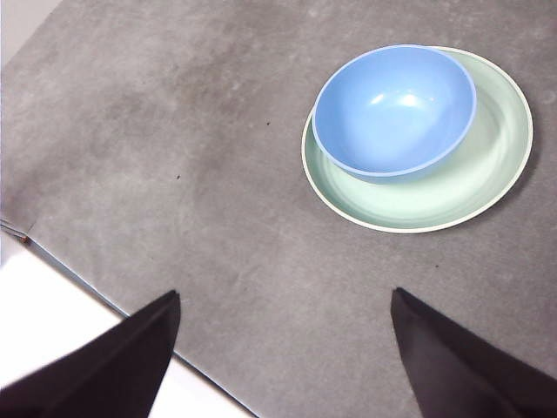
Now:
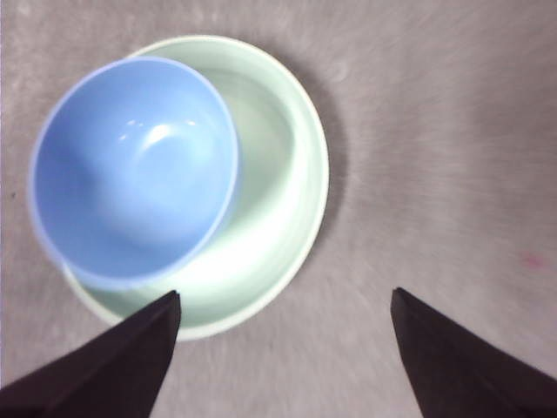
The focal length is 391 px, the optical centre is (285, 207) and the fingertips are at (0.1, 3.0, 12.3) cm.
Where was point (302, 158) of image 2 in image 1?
[503, 148]
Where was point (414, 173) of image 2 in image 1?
out of view
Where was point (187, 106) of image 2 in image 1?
[438, 86]
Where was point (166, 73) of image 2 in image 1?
[432, 60]
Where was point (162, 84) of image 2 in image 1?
[425, 68]
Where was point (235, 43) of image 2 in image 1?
[477, 57]
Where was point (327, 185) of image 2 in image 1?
[522, 170]
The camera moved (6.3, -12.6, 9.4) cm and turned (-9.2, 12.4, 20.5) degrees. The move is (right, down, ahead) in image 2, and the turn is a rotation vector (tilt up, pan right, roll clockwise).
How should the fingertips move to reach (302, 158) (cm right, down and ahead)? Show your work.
Same point in image 1: (503, 148)
Lens distortion: small
Corrected for the turn = (503, 148) rotated by (9.2, -12.4, -20.5) degrees = (369, 34)
Shift in y = 34 - 158 = -124 px
Pixels from centre = 34 - 207 = -173 px
Depth = (focal length × move down - pixels from centre × move ahead) / shift = (391 × (-12.6) - (-173) × 9.4) / (-124) = (-4926.6 - (-1626.2)) / (-124) = -3300.4 / (-124) = 26.6 cm
Right of the camera = (x - centre x) × depth / focal length = (302 - 285) × 26.6 / 391 = 1.2 cm
Down from the camera = (y - centre y) × depth / focal length = (158 - 207) × 26.6 / 391 = -3.3 cm
From the fingertips = (right, down, depth) - fingertips = (1.2, -3.3, 26.6) - (0.1, 3.0, 12.3) = (1.1, -6.3, 14.3) cm
Between the fingers? no
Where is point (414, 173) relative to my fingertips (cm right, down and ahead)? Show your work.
Same point in image 1: out of view, so can't triangulate
Depth by eye ≈ 25.0 cm
Right of the camera = (x - centre x) × depth / focal length = (414 - 285) × 25.0 / 391 = 8.2 cm
Down from the camera = (y - centre y) × depth / focal length = (173 - 207) × 25.0 / 391 = -2.2 cm
From the fingertips = (right, down, depth) - fingertips = (8.2, -2.2, 25.0) - (0.1, 3.0, 12.3) = (8.1, -5.2, 12.7) cm
Between the fingers? no
